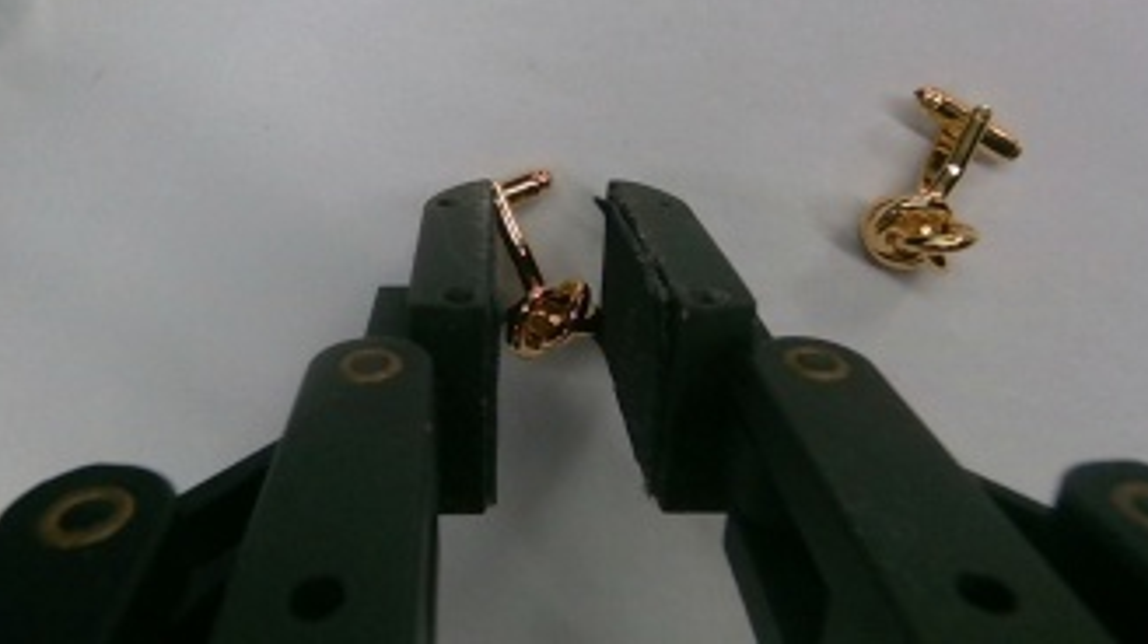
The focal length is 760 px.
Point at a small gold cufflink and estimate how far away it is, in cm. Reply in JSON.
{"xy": [911, 229], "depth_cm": 10.4}
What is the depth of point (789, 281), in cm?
10.9
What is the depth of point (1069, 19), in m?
0.110
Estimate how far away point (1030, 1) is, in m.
0.111
